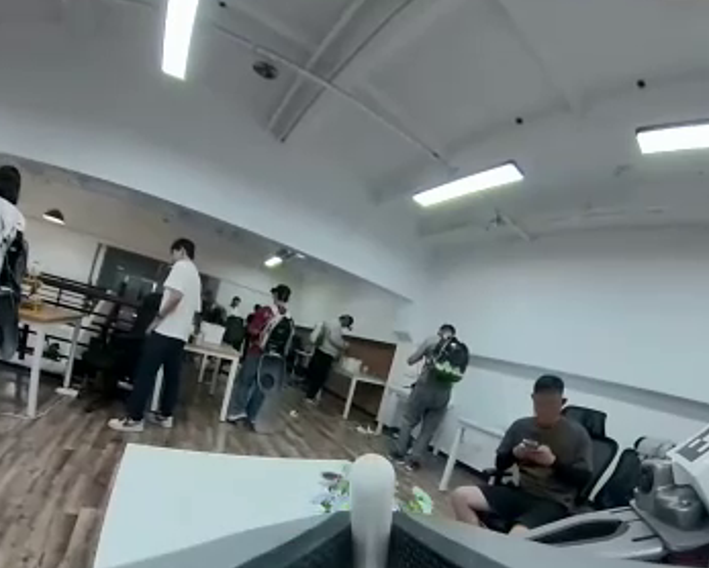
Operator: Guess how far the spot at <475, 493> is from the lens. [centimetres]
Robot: ~133.2 centimetres.
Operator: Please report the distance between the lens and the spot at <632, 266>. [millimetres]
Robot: ~2517 millimetres.
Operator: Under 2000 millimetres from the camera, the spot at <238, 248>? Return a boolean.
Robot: False
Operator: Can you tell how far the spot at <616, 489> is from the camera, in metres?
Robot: ~1.598 metres.
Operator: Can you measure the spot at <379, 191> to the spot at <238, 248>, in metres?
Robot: ~2.708 metres.
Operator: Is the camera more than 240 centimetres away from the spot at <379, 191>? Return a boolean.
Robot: True
